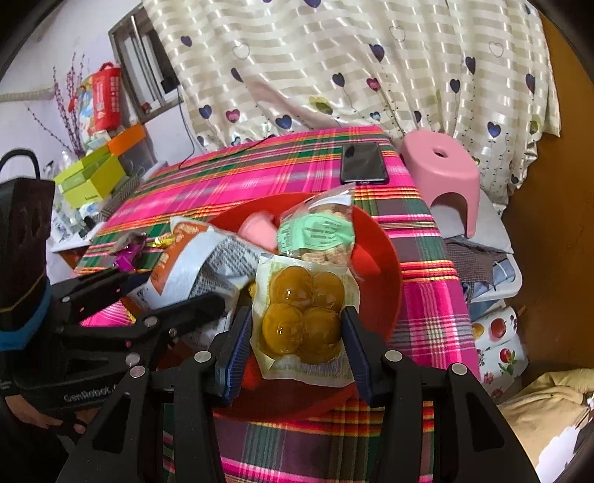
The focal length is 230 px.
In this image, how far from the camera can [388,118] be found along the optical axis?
0.58m

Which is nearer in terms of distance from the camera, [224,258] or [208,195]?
[224,258]

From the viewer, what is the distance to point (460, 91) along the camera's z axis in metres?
0.40

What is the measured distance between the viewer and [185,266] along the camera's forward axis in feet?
0.41

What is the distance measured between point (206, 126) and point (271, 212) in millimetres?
629

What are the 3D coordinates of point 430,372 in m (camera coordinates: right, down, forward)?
(0.050, 0.045, 0.066)

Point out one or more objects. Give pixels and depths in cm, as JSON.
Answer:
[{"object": "green-labelled pack", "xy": [319, 230], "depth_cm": 18.0}, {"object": "pink stool", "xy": [442, 171], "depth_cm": 40.5}]

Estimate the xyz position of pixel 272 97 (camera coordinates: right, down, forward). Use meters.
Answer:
(-0.068, -0.432, 0.530)

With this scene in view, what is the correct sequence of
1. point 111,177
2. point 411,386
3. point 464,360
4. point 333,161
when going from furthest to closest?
point 111,177
point 333,161
point 464,360
point 411,386

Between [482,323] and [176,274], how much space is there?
3.168ft

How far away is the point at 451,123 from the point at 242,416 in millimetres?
805

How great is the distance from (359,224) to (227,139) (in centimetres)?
61.2

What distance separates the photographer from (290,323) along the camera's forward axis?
4.24 inches

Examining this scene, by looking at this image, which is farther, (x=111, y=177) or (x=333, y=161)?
(x=111, y=177)

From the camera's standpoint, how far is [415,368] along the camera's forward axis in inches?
2.60

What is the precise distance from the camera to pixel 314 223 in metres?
0.18

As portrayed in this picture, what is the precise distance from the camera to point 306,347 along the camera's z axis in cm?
10.8

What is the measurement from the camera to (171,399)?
0.06 meters
